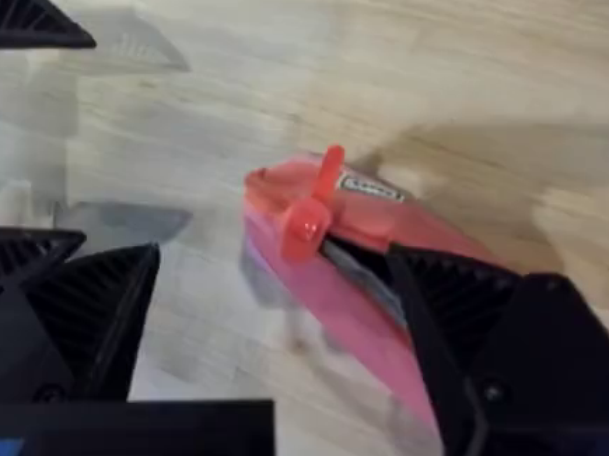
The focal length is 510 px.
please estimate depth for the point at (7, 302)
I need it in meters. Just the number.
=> 0.134
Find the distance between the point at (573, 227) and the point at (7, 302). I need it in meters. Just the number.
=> 0.293
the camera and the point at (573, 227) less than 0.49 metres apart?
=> yes
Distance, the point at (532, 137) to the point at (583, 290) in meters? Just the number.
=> 0.093
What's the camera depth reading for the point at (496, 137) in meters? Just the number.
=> 0.313
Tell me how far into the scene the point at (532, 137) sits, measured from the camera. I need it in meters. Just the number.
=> 0.309
